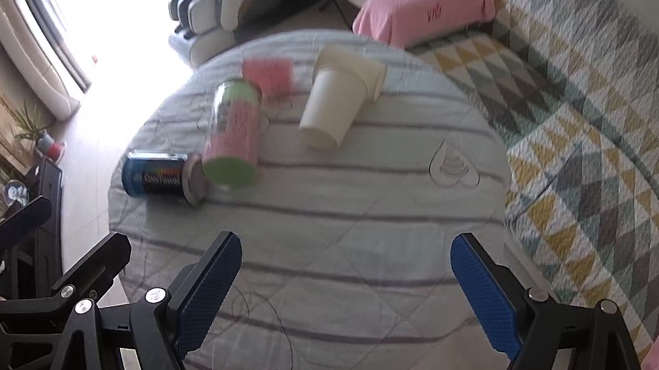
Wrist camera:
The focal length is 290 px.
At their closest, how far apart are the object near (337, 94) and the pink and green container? Approximately 5.1 cm
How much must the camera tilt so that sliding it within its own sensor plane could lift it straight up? Approximately 61°
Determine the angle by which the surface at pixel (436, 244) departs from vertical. Approximately 90°
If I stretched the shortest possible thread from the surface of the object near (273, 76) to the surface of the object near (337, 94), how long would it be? Approximately 5.2 cm
